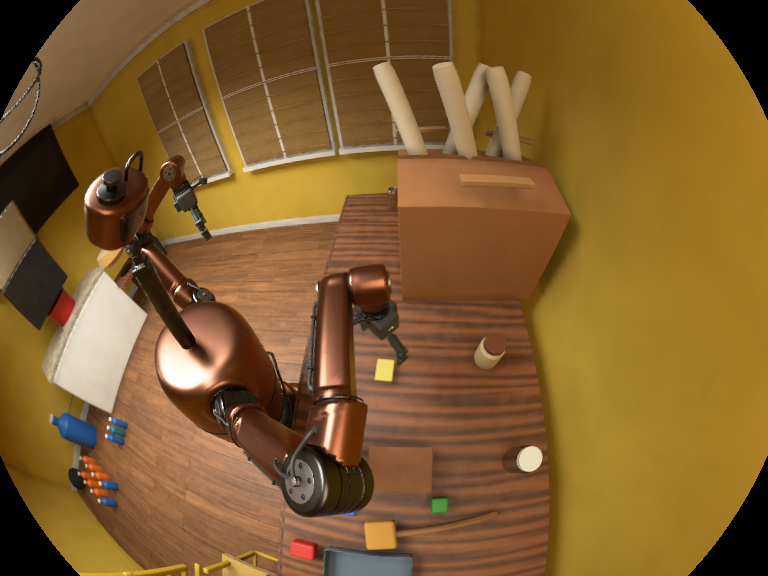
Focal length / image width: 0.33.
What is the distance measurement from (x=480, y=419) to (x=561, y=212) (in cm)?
71.6

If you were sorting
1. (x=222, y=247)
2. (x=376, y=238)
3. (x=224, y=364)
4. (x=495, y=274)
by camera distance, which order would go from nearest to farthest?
(x=224, y=364)
(x=495, y=274)
(x=376, y=238)
(x=222, y=247)

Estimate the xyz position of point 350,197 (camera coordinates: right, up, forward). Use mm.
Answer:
(-220, 594, 1575)

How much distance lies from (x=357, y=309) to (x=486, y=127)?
5.772 ft

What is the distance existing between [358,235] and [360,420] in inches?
44.00

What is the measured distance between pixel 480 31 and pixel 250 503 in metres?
3.626

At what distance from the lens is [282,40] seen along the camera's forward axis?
3.682 feet

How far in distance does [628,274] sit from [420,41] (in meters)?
1.898

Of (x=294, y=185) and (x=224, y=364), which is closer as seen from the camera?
(x=224, y=364)

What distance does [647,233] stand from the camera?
37.3cm

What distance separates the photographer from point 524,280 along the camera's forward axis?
888 mm

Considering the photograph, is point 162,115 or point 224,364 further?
point 162,115

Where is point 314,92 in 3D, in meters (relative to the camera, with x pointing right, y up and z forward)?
(-0.545, 1.534, 1.513)

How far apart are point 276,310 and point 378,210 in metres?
1.204

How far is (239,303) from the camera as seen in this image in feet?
6.753

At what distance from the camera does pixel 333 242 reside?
1303 mm

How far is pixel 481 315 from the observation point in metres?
0.959

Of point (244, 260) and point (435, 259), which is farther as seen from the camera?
point (244, 260)

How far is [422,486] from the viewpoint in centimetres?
53.3

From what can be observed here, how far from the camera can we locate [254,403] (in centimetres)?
47.0

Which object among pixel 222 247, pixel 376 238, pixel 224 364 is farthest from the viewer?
pixel 222 247

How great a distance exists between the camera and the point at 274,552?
824 mm

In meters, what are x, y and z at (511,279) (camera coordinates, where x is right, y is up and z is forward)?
(0.492, 0.033, 0.889)
